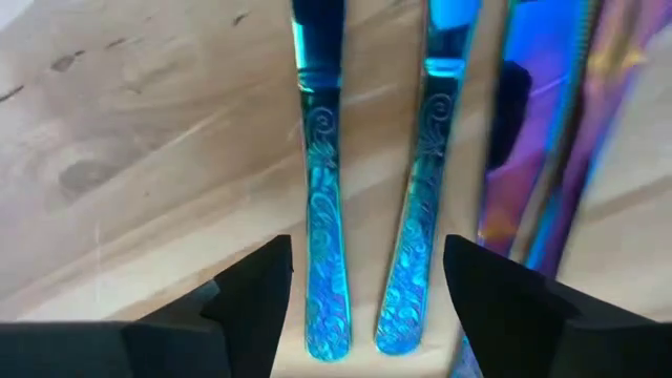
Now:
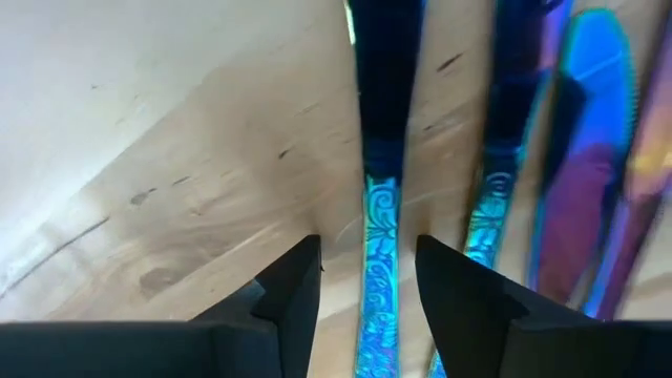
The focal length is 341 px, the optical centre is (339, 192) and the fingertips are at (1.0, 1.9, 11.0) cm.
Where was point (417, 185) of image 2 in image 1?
[365, 80]
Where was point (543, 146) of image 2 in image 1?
[499, 41]
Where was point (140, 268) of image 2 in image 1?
[60, 160]
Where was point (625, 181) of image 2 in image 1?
[582, 85]
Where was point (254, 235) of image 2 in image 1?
[200, 123]
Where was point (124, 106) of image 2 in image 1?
out of view
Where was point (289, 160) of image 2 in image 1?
[245, 26]
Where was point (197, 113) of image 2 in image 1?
out of view
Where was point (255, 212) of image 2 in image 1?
[204, 93]
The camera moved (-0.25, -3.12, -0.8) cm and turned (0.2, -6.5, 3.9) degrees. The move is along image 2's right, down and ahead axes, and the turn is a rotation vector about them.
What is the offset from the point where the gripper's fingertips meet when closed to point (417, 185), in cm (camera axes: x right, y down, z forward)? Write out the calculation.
Same point in image 1: (365, 80)
Lens distortion: small
With the camera's turn undone = (365, 80) rotated by (-0.2, 6.5, -3.9) degrees = (397, 77)
Shift in y = 77 − 185 = -108 px
Pixels from centre = 77 − 192 = -115 px
Depth = (focal length × move down − pixels from centre × move ahead) ÷ shift = (341 × (-3.12) − (-115) × (-0.8)) ÷ (-108) = (-1063.92 − 92) ÷ (-108) = -1155.92 ÷ (-108) = 10.7 cm
Right of the camera = (x − centre x) × depth ÷ focal length = (417 − 339) × 10.7 ÷ 341 = 2.4 cm
Down from the camera = (y − centre y) × depth ÷ focal length = (185 − 192) × 10.7 ÷ 341 = -0.2 cm
Offset = (right, down, depth) − fingertips = (2.4, -0.2, 10.7) − (1.0, 1.9, 11.0) = (1.4, -2.1, -0.3) cm
Between the fingers? no
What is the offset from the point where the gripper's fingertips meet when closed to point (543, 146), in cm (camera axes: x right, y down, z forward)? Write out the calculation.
Same point in image 1: (499, 41)
Lens distortion: small
With the camera's turn undone = (499, 41) rotated by (-0.2, 6.5, -3.9) degrees = (537, 21)
Shift in y = 21 − 146 = -125 px
Pixels from centre = 21 − 192 = -171 px
Depth = (focal length × move down − pixels from centre × move ahead) ÷ shift = (341 × (-3.12) − (-171) × (-0.8)) ÷ (-125) = (-1063.92 − 136.8) ÷ (-125) = -1200.72 ÷ (-125) = 9.6 cm
Right of the camera = (x − centre x) × depth ÷ focal length = (543 − 339) × 9.6 ÷ 341 = 5.7 cm
Down from the camera = (y − centre y) × depth ÷ focal length = (146 − 192) × 9.6 ÷ 341 = -1.3 cm
Offset = (right, down, depth) − fingertips = (5.7, -1.3, 9.6) − (1.0, 1.9, 11.0) = (4.7, -3.2, -1.4) cm
Between the fingers? no
